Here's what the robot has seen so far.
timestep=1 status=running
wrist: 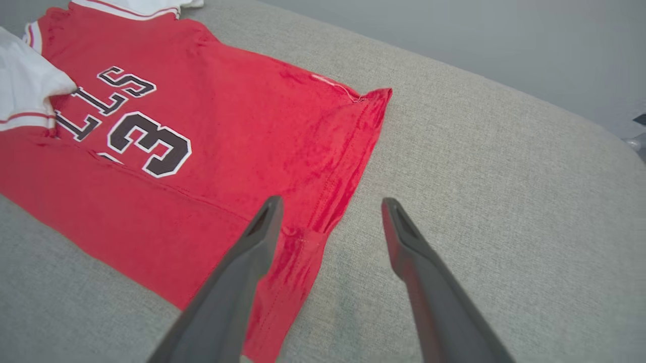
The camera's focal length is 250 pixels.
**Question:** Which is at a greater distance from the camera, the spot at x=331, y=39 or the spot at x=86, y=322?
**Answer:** the spot at x=331, y=39

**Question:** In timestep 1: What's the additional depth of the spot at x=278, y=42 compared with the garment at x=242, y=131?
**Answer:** ~6.1 cm

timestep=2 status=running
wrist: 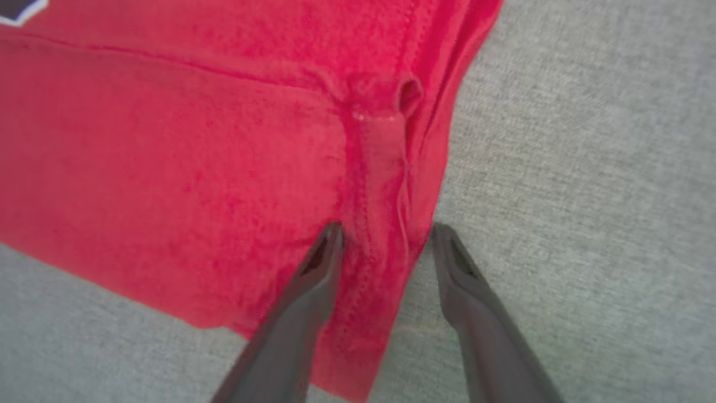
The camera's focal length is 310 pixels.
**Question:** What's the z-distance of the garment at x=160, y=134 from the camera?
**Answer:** ~11.2 cm

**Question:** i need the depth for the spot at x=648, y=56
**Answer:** ~8.0 cm

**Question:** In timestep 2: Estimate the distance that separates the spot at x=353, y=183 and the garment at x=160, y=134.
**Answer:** ~7.1 cm

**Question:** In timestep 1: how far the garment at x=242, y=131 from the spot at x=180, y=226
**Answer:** ~10.0 cm

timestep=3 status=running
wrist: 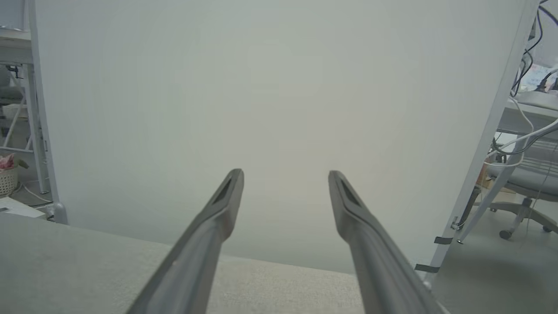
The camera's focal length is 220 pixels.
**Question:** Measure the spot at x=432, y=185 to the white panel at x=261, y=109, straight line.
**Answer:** ~45.7 cm

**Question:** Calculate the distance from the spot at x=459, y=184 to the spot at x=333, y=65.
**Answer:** ~41.9 cm

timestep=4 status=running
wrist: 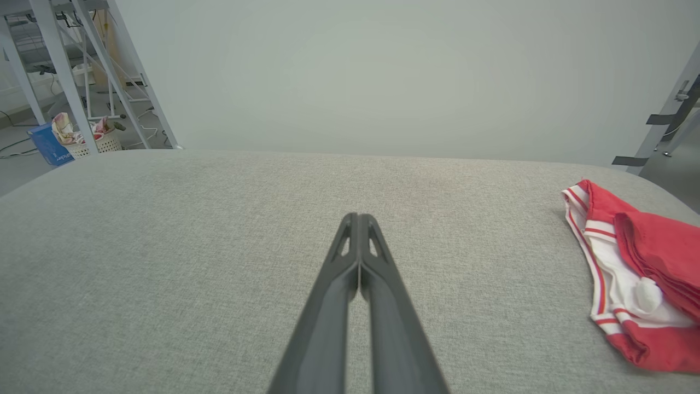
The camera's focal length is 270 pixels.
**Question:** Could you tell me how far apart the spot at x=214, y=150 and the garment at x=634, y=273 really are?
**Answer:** ~60.4 cm

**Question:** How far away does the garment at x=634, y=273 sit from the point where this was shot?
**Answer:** ~21.9 cm

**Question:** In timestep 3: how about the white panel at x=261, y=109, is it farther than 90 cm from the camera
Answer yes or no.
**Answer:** no

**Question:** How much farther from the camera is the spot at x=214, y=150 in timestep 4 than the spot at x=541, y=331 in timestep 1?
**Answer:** 33.0 cm

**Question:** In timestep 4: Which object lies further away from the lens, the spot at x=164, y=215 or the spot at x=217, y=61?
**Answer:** the spot at x=217, y=61

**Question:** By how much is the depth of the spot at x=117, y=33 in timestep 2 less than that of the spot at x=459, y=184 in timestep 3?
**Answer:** 39.9 cm

